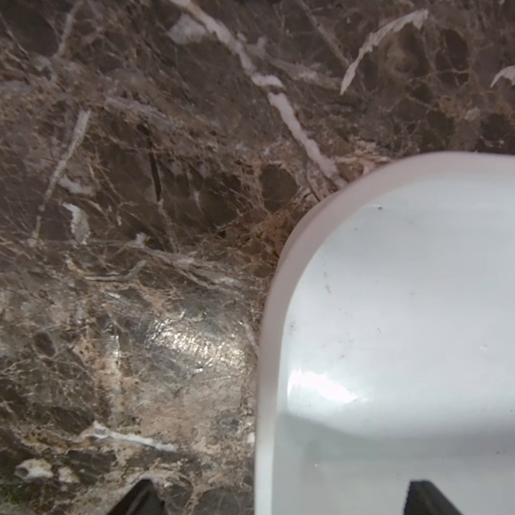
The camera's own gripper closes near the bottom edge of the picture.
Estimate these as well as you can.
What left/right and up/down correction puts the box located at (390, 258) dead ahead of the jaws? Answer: 4.8cm to the right and 3.2cm up, then it's aligned.
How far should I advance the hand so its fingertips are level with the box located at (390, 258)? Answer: Something like 8.9cm.
